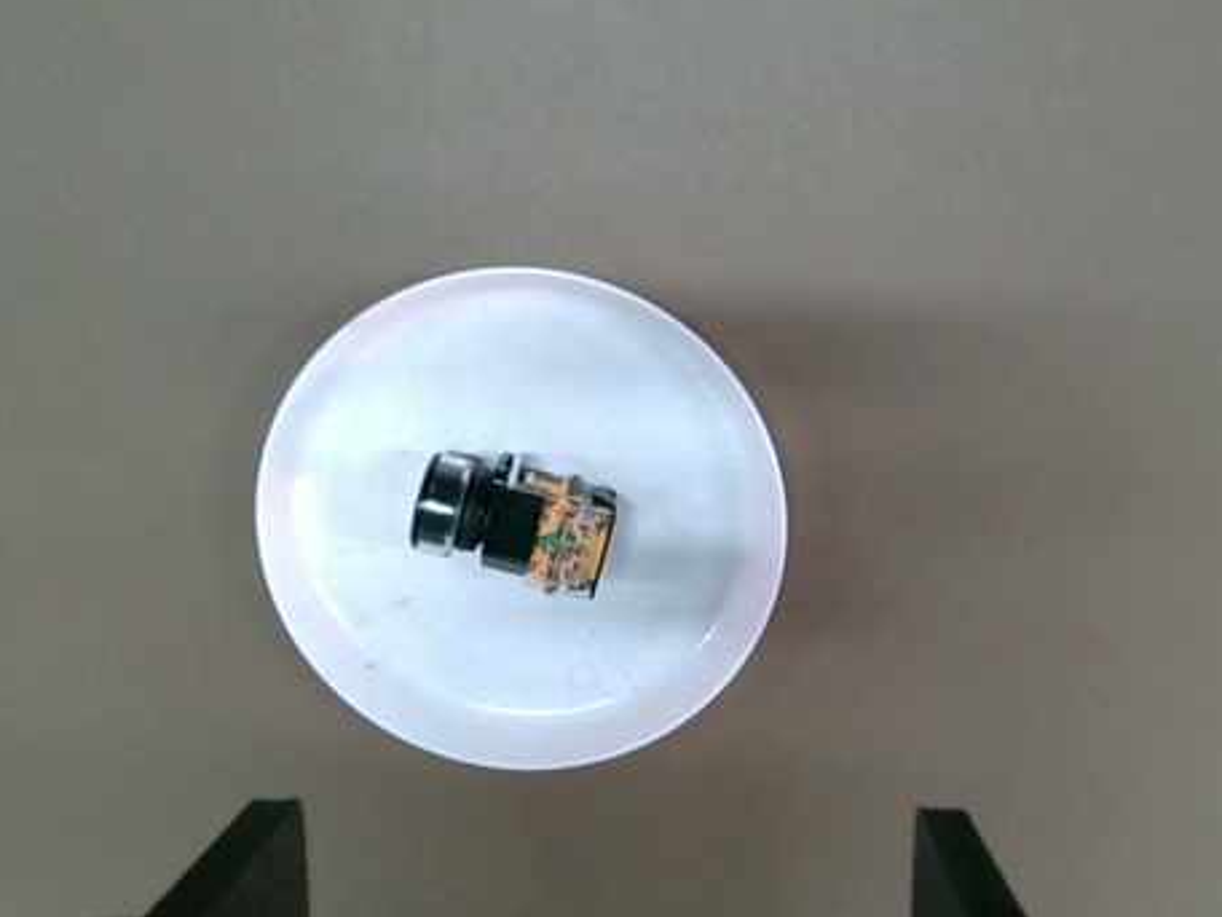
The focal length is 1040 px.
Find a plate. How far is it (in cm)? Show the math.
Location: (553, 368)
Opposite edges: (258, 518), (786, 518)
Size in pixels = 786 - 258 = 528 px
Physical size ≈ 18.5 cm
Depth = focal length * physical size / size in pixels = 1040 * 18.5 / 528 = 36.4 cm
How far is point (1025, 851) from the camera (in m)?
0.42
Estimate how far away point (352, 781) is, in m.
0.41
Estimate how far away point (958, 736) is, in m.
0.41
